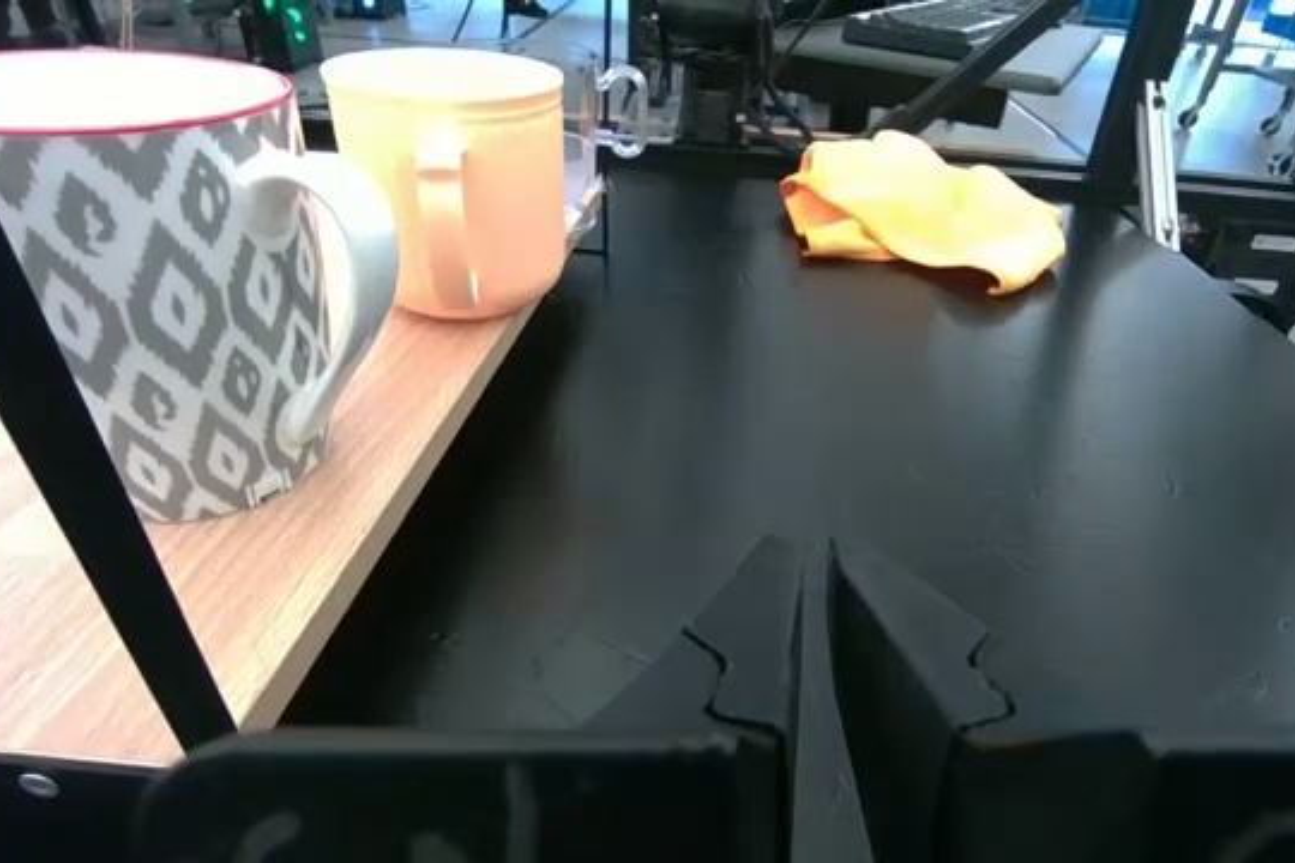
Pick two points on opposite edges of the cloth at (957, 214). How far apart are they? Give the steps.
Physical size: about 20.2 cm
Edges: (788, 179), (1062, 237)
Size in pixels = sqrt((1062 - 788)^2 + (237 - 179)^2) = 280 px
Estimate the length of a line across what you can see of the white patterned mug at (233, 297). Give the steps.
Physical size: about 10.4 cm
Edges: (113, 50), (315, 466)
Size in pixels = sqrt((315 - 113)^2 + (466 - 50)^2) = 462 px
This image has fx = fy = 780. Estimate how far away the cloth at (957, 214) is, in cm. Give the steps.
Depth = focal length * physical size / size in pixels = 780 * 20.2 / 280 = 56.3 cm
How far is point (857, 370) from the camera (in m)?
0.409
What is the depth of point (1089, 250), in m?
0.607
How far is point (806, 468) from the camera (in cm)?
33.3
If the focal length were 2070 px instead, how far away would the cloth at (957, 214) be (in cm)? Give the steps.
Depth = focal length * physical size / size in pixels = 2070 * 20.2 / 280 = 149.3 cm
